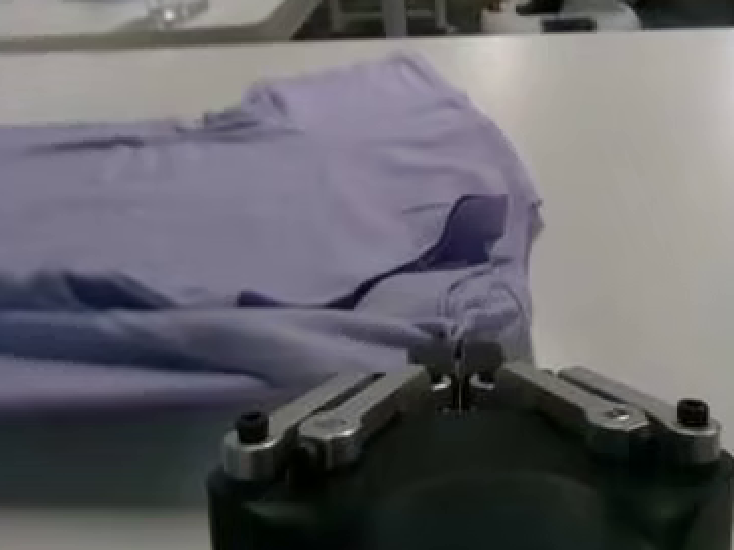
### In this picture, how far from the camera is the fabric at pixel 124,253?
37.7 cm

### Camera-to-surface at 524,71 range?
54.2 cm

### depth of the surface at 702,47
54.0 cm

